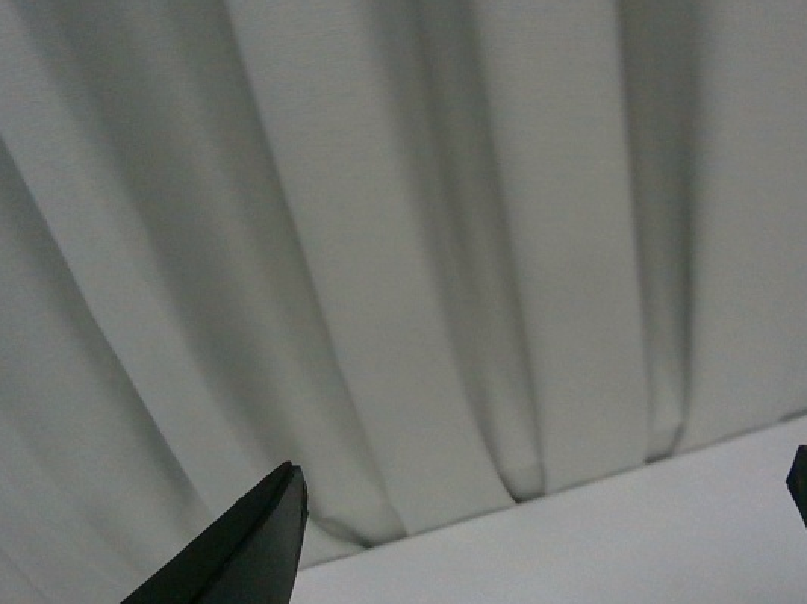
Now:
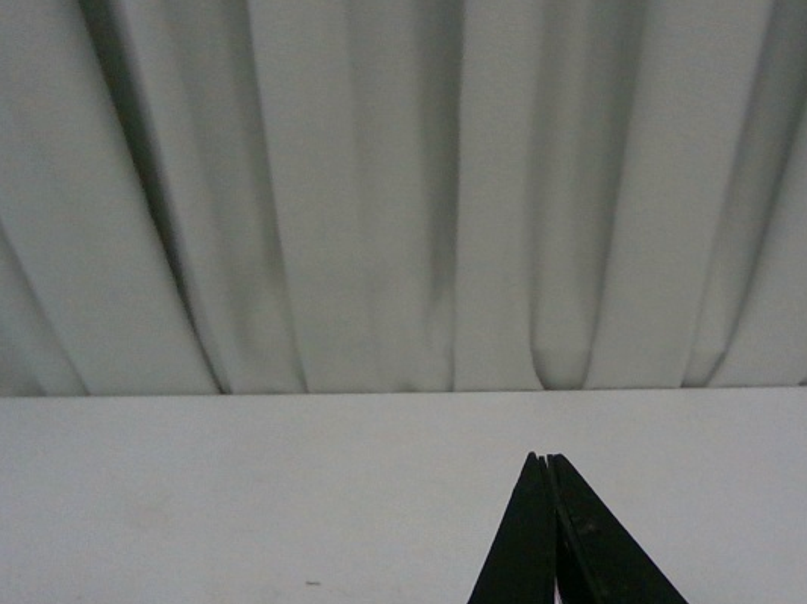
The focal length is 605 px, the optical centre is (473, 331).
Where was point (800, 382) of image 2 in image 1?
[641, 462]
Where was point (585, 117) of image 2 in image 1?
[255, 264]
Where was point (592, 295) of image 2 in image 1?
[359, 442]
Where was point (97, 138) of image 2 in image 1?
out of view
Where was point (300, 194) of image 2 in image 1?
out of view
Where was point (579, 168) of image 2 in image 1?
[275, 319]
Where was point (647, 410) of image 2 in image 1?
[473, 543]
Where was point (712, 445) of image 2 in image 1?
[543, 576]
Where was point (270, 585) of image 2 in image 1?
out of view
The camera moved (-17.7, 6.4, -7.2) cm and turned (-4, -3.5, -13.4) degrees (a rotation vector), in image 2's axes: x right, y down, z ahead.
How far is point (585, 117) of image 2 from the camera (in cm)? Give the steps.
In image 1: (255, 264)
Lens distortion: small
Without the rotation = (255, 264) rotated by (4, 3.5, 13.4) degrees = (319, 179)
Shift in x = 319 - 585 = -266 px
Pixels from centre = 319 - 473 = -154 px
Depth = (focal length * move right - pixels from centre * move ahead) / shift = (605 * (-17.7) - (-154) * (-7.2)) / (-266) = (-10708.5 - 1108.8) / (-266) = -11817.3 / (-266) = 44.4 cm
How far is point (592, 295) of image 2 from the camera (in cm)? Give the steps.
In image 1: (359, 442)
Lens distortion: small
Without the rotation = (359, 442) rotated by (4, 3.5, 13.4) degrees = (380, 374)
Shift in x = 380 - 592 = -212 px
Pixels from centre = 380 - 473 = -93 px
Depth = (focal length * move right - pixels from centre * move ahead) / shift = (605 * (-17.7) - (-93) * (-7.2)) / (-212) = (-10708.5 - 669.6) / (-212) = -11378.1 / (-212) = 53.7 cm
